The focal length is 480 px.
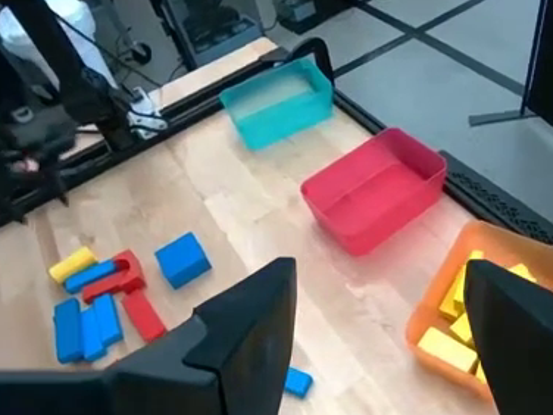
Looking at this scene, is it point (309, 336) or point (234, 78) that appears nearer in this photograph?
point (309, 336)

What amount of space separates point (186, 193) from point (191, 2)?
1.943 metres

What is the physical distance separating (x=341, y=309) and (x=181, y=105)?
1.888 feet

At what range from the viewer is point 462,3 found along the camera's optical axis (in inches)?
100.57

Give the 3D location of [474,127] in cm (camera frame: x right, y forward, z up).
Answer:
(83.6, 190.7, 33.8)

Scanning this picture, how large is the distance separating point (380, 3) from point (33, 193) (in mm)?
2447

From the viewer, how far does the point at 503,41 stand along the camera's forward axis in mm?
2231

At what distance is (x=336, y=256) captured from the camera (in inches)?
26.27

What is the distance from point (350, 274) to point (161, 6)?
2218 millimetres

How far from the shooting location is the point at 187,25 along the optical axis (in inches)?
99.82

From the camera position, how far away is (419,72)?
2241mm

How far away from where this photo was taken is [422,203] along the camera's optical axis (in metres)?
0.656

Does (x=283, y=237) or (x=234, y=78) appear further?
(x=234, y=78)

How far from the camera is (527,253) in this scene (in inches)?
20.84

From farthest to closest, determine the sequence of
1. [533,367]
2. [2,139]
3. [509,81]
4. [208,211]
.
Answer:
[509,81] > [208,211] > [2,139] > [533,367]

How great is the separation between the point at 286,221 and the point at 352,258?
129 millimetres

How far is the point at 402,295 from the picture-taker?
59.9cm

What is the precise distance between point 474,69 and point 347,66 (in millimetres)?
642

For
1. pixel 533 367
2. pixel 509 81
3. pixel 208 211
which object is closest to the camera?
pixel 533 367

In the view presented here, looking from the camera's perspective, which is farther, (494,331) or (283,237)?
(283,237)

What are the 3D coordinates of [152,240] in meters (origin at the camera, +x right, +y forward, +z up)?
(-0.192, 0.786, -0.052)

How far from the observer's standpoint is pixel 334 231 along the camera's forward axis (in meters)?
0.646

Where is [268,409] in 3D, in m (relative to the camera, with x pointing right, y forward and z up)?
(-0.001, 0.082, -0.034)
